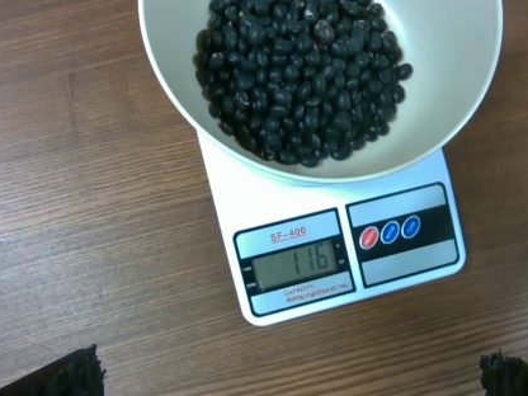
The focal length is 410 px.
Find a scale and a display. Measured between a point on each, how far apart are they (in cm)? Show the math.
Scale: at (334, 245), depth ≈ 26.3 cm
Display: at (300, 264), depth ≈ 26.1 cm
Offset in the image plane ≈ 2.5 cm
Depth offset = 26.3 − 26.1 = 0.2 cm
Total distance = √(offset in the image plane² + depth offset²) = √(2.5² + 0.2²) = 2.5 cm
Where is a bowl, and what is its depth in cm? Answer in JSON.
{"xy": [447, 31], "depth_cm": 22.8}
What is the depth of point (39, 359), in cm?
25.9
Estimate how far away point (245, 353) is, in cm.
27.2
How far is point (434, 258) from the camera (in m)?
0.271
